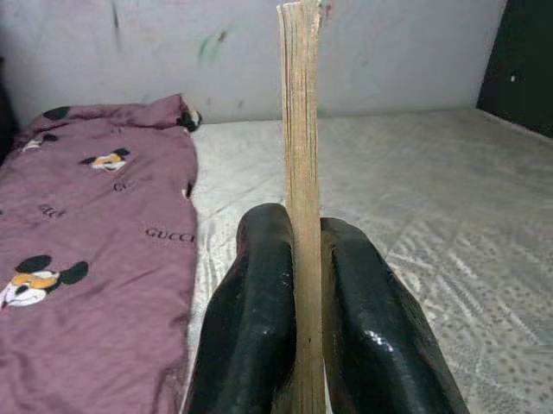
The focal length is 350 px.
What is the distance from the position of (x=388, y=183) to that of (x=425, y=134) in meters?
0.459

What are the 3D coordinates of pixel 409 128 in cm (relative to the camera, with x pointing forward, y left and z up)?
(132.2, -49.2, 29.0)

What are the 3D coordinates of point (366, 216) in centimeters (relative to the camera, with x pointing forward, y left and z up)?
(80.4, -20.0, -2.5)

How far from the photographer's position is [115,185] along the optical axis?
0.869 m

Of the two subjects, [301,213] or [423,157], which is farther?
[423,157]

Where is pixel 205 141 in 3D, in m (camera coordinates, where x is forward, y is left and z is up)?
(1.192, 0.249, 0.220)

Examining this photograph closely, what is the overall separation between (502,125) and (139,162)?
1.306 meters

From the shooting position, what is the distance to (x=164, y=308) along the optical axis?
1.769 feet

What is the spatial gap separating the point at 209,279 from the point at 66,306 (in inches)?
8.89

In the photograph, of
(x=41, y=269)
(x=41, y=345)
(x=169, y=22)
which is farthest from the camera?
(x=169, y=22)

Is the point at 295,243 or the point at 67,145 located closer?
the point at 295,243

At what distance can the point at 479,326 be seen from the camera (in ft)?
1.784

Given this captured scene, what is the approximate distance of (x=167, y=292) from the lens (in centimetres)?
56.9

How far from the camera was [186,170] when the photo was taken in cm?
94.5

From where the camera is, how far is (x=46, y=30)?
1.123 metres

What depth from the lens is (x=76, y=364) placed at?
0.462 m

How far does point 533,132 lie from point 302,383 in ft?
5.025

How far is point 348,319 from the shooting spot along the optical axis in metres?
0.063

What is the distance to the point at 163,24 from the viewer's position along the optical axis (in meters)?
1.183

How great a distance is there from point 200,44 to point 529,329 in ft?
4.014

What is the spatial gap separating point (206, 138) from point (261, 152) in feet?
0.751

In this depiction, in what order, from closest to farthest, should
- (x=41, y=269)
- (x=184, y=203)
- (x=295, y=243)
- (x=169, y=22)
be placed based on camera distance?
1. (x=295, y=243)
2. (x=41, y=269)
3. (x=184, y=203)
4. (x=169, y=22)

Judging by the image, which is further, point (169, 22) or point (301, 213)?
point (169, 22)
